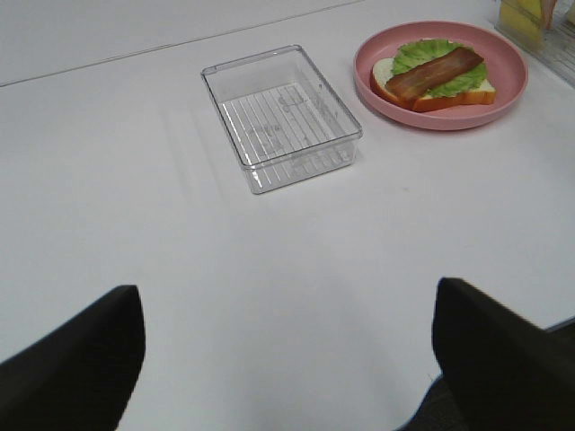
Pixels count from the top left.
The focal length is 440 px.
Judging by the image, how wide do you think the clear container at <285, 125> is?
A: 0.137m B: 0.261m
A
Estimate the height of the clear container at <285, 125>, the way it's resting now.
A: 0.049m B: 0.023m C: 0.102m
A
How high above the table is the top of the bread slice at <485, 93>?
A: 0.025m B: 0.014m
A
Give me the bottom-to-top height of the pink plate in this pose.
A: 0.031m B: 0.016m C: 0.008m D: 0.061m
A
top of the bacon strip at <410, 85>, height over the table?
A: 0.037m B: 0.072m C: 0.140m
A
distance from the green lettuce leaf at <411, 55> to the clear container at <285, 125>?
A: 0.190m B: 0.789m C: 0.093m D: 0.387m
A
